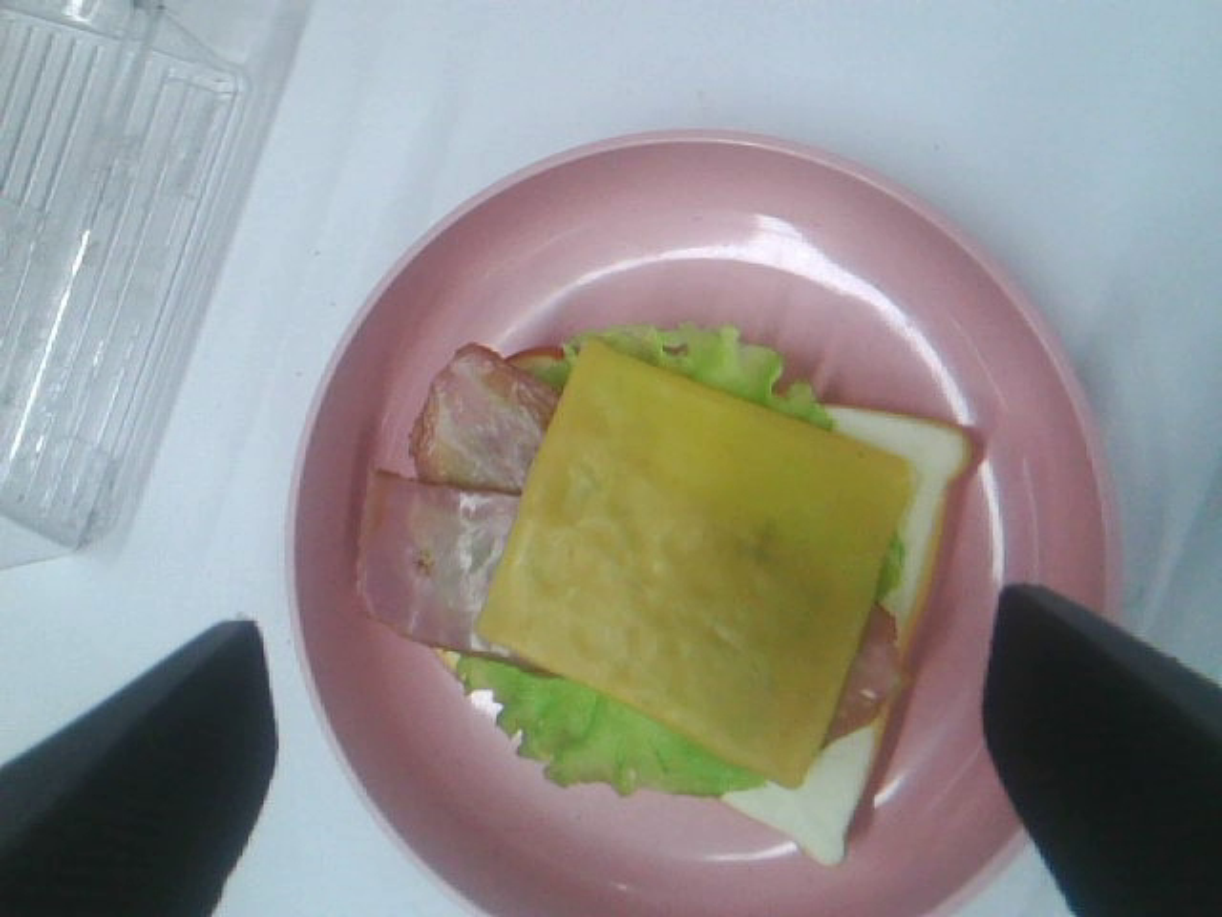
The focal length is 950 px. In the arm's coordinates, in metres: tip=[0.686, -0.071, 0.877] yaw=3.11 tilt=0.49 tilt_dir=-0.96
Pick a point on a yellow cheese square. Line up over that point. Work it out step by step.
Yellow cheese square: pixel (701, 533)
Spot straight below the gripper: (735, 568)
Error right in the picture: about -0.008 m
Error up in the picture: about 0.007 m
Picture right, in the arm's axes = (cos(yaw), sin(yaw)) = (cos(3.11), sin(3.11)) = (-1.000, 0.032)
Picture up, in the arm's axes = (-sin(yaw), cos(yaw)) = (-0.032, -1.000)
Move = error right * picture right + error up * picture up = -0.008 * (-1.000, 0.032) + 0.007 * (-0.032, -1.000) = (0.008, -0.007) m
New position = tip + move = (0.686, -0.071) + (0.008, -0.007) = (0.694, -0.078) m
Length of the move = sqrt(0.008^2 + (-0.007)^2) = 0.011 m
Lined up before the move (within 0.02 m)? 0.011 < 0.02, so yes
